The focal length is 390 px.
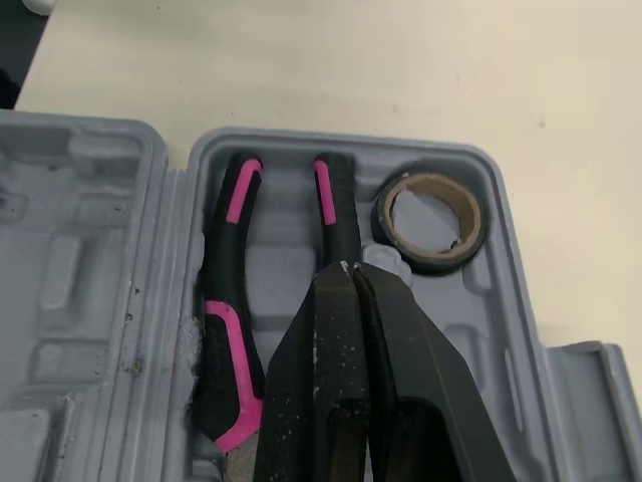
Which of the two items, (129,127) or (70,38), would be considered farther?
(70,38)

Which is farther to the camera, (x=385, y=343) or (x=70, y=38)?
(x=70, y=38)

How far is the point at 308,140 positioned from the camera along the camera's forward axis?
14.5cm

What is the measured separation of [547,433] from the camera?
0.12m

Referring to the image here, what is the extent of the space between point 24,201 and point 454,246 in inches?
6.29

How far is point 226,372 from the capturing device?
0.12 m

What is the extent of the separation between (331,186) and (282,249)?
29mm

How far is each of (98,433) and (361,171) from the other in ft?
0.40

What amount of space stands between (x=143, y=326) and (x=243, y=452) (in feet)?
0.16

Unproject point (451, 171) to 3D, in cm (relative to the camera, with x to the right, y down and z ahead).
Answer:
(5.2, -3.0, 15.5)

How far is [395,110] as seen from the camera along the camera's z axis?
19.6 cm

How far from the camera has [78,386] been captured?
4.70 inches

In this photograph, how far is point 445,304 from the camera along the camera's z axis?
145 millimetres

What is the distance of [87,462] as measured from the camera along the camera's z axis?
4.24 inches

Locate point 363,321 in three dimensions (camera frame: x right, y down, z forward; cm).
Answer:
(0.8, 1.4, 7.1)

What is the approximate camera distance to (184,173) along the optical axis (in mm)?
140

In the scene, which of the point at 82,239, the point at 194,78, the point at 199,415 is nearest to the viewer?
the point at 199,415

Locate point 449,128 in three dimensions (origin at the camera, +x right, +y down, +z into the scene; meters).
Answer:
(0.065, -0.059, 0.196)

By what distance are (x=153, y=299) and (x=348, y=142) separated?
8.7 centimetres

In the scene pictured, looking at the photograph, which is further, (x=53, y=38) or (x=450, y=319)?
(x=53, y=38)

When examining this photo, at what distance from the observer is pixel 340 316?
0.221 ft

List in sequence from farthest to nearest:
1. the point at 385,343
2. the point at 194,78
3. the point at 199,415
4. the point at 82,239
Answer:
the point at 194,78
the point at 82,239
the point at 199,415
the point at 385,343

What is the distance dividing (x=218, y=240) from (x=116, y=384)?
2.04 inches
